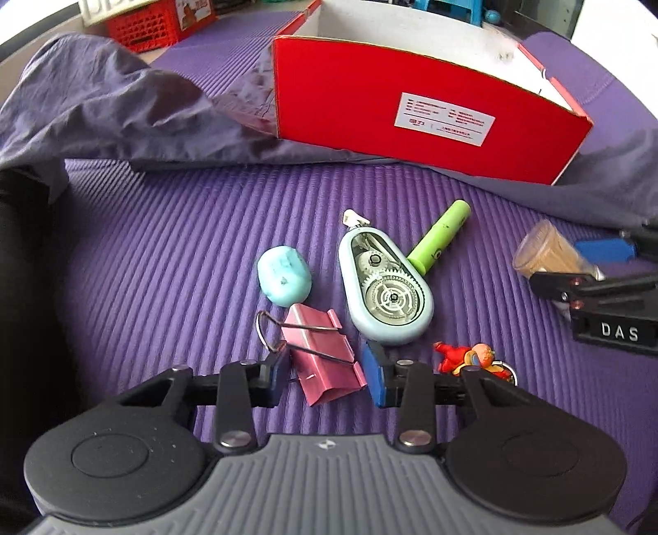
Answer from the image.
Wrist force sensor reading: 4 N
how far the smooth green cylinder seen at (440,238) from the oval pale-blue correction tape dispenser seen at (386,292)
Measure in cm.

About 6.0 cm.

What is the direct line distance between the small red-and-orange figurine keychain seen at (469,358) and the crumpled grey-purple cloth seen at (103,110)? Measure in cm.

About 33.4 cm.

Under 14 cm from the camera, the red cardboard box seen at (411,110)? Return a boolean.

False

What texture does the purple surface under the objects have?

Parallel raised ribs

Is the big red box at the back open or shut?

Open

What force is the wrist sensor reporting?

The wrist sensor is reporting a force of 4 N.

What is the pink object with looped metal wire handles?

It is a binder clip.

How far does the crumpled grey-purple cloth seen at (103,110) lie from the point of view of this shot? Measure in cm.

About 18.6 cm.

